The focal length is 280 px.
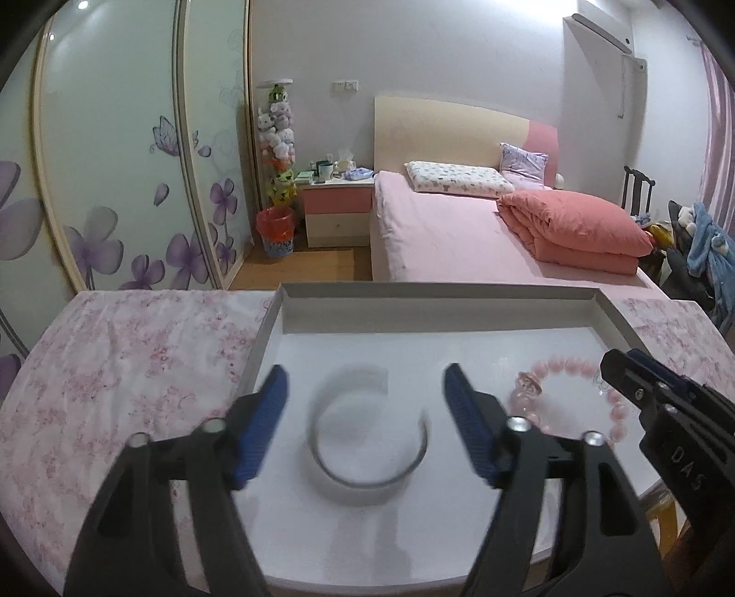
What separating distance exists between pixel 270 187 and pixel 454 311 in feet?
6.19

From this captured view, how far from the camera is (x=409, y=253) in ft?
3.18

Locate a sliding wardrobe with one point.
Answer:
(115, 160)

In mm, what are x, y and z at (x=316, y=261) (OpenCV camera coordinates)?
(-319, -242, 1765)

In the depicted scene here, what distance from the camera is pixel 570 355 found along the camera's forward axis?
0.661 feet

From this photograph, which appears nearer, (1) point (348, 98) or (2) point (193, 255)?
(2) point (193, 255)

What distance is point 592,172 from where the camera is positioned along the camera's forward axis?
1.77 meters

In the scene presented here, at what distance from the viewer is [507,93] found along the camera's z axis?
58.33 inches

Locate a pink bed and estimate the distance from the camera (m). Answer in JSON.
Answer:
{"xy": [460, 239], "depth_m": 1.076}

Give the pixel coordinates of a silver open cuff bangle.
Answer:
[368,478]

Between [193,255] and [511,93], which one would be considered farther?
[511,93]

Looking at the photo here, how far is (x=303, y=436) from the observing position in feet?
0.51

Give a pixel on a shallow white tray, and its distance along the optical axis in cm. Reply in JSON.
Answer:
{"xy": [437, 296], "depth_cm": 23.2}

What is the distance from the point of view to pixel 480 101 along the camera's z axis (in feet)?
5.08

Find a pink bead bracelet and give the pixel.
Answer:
[570, 368]

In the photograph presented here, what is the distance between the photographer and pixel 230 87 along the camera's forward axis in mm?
1225

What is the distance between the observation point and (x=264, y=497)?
120 millimetres

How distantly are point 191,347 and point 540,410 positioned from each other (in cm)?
28.3

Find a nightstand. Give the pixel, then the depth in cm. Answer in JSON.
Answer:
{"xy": [338, 206], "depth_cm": 171.0}

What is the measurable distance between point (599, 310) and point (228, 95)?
6.326 ft

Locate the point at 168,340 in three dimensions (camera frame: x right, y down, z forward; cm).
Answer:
(-18.3, 3.8, 21.2)

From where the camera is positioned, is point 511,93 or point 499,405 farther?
point 511,93

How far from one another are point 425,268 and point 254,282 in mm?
1098
